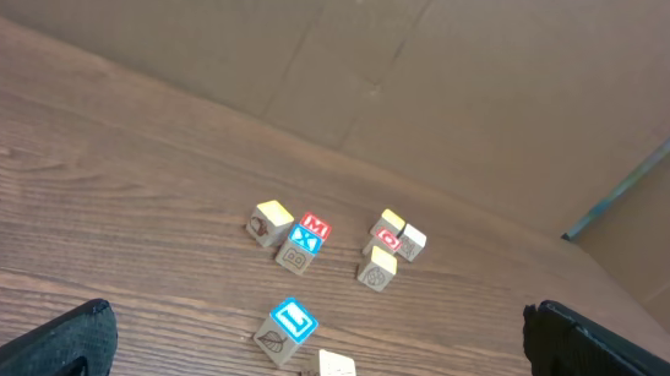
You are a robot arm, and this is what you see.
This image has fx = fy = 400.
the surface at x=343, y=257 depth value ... 442 mm
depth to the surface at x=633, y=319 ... 796 mm
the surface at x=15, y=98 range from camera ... 357 mm
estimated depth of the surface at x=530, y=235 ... 885 mm
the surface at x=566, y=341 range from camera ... 80 mm
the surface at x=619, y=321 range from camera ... 739 mm
